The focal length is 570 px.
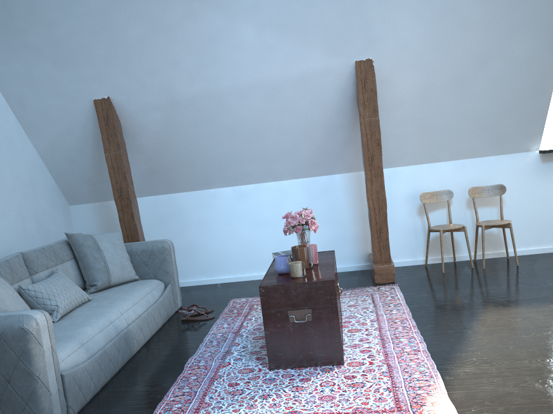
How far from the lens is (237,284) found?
5564 millimetres

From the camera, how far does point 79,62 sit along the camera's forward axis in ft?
15.1

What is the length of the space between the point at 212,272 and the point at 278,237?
758 mm

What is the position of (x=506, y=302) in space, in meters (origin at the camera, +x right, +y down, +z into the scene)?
(1.59, 0.66, 3.99)

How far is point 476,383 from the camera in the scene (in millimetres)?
2756

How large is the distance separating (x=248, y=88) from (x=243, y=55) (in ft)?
1.02

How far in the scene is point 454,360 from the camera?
121 inches

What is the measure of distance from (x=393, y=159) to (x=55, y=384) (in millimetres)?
3663

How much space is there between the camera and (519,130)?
5130mm

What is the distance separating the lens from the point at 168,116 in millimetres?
4987

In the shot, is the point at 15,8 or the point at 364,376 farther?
the point at 15,8

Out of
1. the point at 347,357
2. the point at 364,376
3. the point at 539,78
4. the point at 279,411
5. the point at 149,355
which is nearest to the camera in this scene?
the point at 279,411

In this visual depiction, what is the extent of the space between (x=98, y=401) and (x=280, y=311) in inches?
43.3

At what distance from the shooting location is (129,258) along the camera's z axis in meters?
4.59

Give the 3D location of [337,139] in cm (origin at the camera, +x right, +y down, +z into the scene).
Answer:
(55, -61, 519)

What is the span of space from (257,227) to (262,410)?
302 centimetres

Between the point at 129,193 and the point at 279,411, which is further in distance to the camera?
the point at 129,193

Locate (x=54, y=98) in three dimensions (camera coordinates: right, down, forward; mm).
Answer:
(-1900, -934, 4842)

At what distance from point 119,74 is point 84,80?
12.1 inches

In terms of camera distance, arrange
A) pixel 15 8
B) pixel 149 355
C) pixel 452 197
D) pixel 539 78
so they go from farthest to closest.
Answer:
pixel 452 197, pixel 539 78, pixel 15 8, pixel 149 355

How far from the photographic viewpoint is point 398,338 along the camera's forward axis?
3485mm

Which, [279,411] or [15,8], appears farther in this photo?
[15,8]

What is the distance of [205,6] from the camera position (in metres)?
4.26
